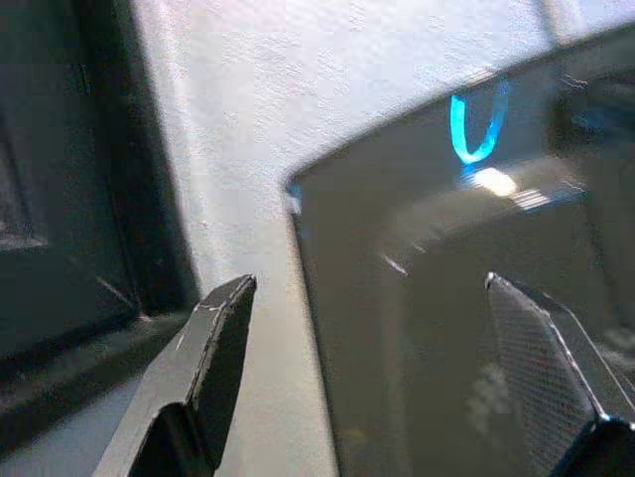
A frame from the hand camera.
**Which is the far one, the spot at <326, 44> or the spot at <600, 404>? Answer in JSON.**
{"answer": "spot at <326, 44>"}

**Is the distance from the camera to the spot at <583, 422> greater than the distance to the spot at <19, 415>? Answer in JSON.**
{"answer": false}

**how much further is the spot at <417, 81> than the spot at <540, 424> from the cam
Measure in millimeters. Answer in JSON.**
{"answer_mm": 268}

**How far off is the spot at <19, 415> from the spot at <417, 81>? Measure in millimeters. Answer in JSON.**
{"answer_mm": 443}

